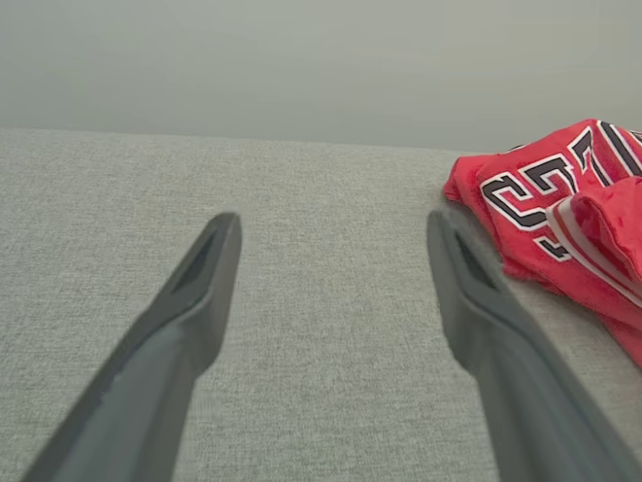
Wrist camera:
<question>I need to know if the point at (x=88, y=297) is closer than 30 cm to the camera. Answer yes or no.</question>
<answer>yes</answer>
<question>Which object, the point at (x=209, y=467) or the point at (x=333, y=234), has more distance to the camera?</question>
<answer>point at (x=333, y=234)</answer>
<question>Okay, the point at (x=351, y=379) versus the point at (x=605, y=293): which one's closer to the camera?</question>
<answer>point at (x=351, y=379)</answer>
<question>Give me the depth of the point at (x=186, y=377). Report lengths in centimeters. Number only.</question>
<answer>7.6</answer>
<question>What distance separates the point at (x=354, y=38) from the camera, in centimeters? Number only.</question>
<answer>57.8</answer>
<question>How much distance lies between the point at (x=88, y=297) and the point at (x=209, y=467), point to point, in centimeters? Number only.</question>
<answer>10.9</answer>
<question>I'd like to know the distance between the point at (x=605, y=293) and the point at (x=351, y=379). Report lengths in centimeters. Number only.</question>
<answer>14.9</answer>
